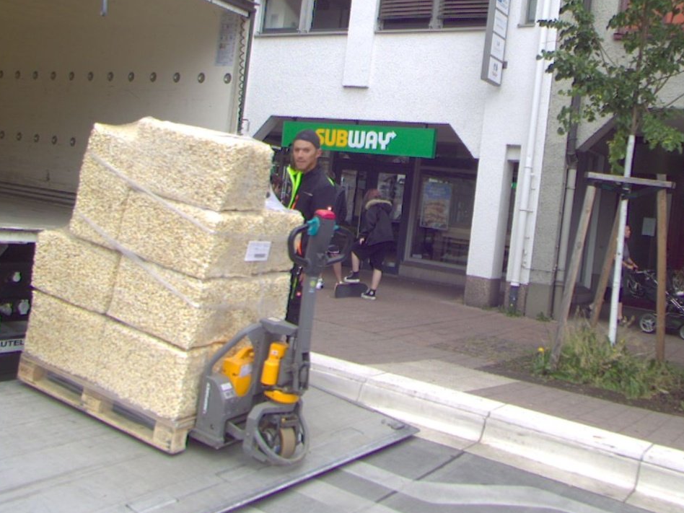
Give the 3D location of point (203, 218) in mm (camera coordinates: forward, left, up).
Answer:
(3601, 678, 186)

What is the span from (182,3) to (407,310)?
5102 mm

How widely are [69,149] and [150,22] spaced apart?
149cm

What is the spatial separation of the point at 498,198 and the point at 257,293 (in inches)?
283

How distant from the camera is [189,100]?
5.98 metres

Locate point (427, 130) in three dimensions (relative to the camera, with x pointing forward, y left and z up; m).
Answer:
(11.32, -1.39, 1.95)

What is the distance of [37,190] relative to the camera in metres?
7.21

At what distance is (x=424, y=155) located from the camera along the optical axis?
11374 mm

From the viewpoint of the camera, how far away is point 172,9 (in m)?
6.11

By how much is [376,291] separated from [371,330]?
2649 mm

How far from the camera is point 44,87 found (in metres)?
7.23

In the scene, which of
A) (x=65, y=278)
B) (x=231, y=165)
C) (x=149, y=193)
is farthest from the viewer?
(x=65, y=278)

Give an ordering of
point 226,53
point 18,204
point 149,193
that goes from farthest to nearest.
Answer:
1. point 18,204
2. point 226,53
3. point 149,193

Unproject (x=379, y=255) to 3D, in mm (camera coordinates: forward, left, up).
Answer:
(10402, -577, 17)

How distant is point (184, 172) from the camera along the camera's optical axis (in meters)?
3.62

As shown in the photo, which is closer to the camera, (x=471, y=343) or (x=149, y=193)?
(x=149, y=193)

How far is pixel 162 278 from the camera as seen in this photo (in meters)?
3.66

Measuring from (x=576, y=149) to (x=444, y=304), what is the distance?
295 cm

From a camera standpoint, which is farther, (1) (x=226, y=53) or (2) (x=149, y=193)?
(1) (x=226, y=53)

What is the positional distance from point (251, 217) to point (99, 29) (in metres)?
3.81

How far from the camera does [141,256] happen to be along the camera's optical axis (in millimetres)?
3730

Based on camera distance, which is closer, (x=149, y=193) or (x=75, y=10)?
(x=149, y=193)

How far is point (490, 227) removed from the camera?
34.6 ft
